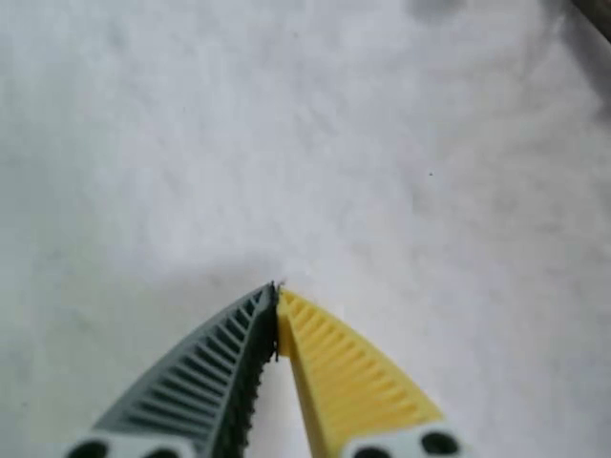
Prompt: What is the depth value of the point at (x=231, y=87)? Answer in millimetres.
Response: ~139 mm.

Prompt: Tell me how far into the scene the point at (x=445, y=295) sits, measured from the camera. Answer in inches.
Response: ~5 in.

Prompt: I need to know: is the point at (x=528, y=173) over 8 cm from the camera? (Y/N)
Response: Y.

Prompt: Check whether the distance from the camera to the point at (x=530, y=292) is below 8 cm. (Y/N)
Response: N.

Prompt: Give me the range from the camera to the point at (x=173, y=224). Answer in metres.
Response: ~0.14 m.

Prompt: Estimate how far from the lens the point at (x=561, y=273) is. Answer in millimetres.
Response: ~129 mm.

